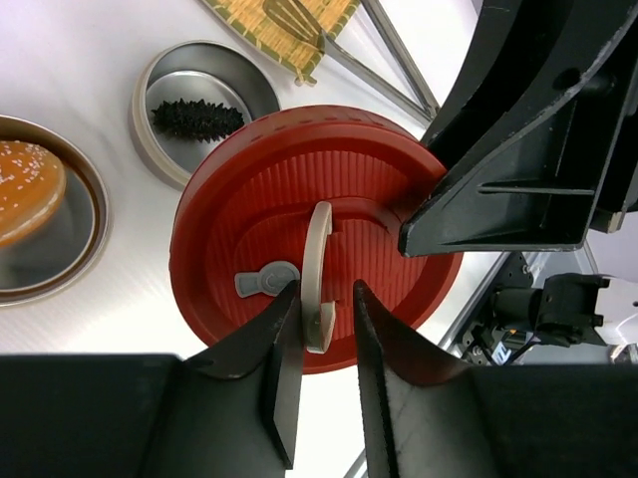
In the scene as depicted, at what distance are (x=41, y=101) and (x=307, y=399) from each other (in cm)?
33.9

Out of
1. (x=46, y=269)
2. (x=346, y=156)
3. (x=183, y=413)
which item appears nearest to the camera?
(x=183, y=413)

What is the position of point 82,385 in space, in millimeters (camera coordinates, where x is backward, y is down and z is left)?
(-33, 13, 21)

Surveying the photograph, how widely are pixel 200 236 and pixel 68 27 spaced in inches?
10.15

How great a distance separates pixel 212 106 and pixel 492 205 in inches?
9.89

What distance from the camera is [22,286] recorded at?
25.7cm

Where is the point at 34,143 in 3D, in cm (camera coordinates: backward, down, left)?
(-24.2, -6.0, 18.2)

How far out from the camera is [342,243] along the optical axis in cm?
14.9

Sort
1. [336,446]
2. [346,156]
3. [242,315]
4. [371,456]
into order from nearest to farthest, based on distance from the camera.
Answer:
1. [371,456]
2. [346,156]
3. [242,315]
4. [336,446]

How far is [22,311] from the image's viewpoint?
26.3 centimetres

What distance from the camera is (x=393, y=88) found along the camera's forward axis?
1.498ft

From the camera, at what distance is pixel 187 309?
0.482 feet

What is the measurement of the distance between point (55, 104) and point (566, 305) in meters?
0.547

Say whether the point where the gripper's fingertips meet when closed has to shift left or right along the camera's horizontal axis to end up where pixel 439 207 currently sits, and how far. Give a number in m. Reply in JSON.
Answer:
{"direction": "right", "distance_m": 0.039}

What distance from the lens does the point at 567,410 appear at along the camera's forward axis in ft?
0.101

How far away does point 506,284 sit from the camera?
59.2 cm

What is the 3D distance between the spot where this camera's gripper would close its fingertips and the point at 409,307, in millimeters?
49

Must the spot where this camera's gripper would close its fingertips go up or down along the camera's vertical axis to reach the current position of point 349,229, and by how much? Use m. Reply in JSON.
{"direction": "up", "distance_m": 0.023}

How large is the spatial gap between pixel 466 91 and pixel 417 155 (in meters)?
0.053

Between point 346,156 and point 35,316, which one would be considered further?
point 35,316

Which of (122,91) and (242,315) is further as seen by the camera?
(122,91)

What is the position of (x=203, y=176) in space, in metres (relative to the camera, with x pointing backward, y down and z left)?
(-0.126, -0.020, 0.039)

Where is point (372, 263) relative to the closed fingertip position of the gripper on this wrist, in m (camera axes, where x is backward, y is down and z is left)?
(-0.009, -0.009, -0.019)

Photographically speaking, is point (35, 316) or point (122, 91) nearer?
point (35, 316)

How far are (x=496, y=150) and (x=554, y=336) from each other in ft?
1.396

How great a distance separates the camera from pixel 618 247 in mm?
744

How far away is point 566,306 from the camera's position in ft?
1.512
